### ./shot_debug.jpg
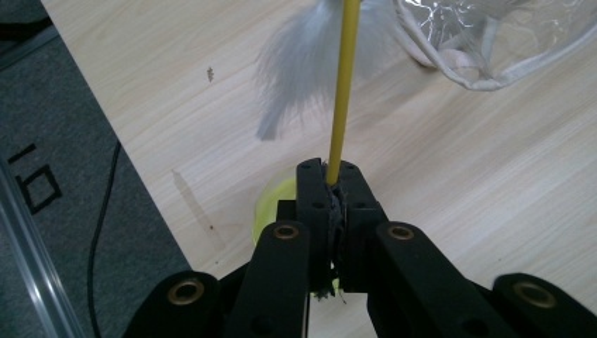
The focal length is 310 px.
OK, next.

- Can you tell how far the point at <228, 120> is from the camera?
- 0.30 meters
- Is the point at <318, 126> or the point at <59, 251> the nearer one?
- The point at <318, 126>
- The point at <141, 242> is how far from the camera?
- 0.90 meters
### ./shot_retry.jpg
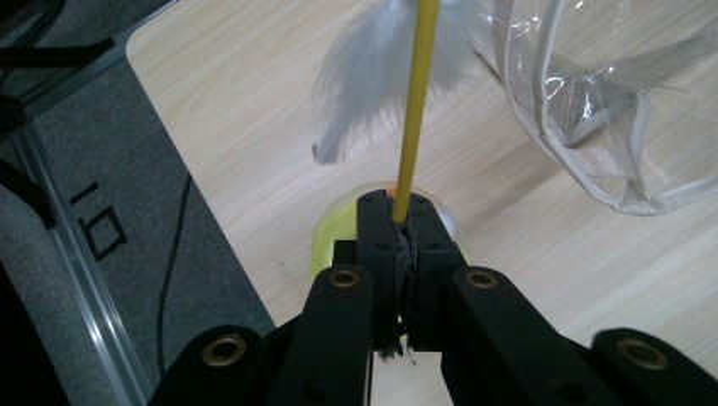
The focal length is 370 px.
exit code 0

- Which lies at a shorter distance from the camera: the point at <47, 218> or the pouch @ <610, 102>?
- The pouch @ <610, 102>
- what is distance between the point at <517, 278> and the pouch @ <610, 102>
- 0.16 meters
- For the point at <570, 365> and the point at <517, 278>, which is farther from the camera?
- The point at <517, 278>
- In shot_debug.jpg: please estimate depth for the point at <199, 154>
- 0.29 meters
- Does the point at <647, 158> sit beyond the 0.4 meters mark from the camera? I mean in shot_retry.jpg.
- No
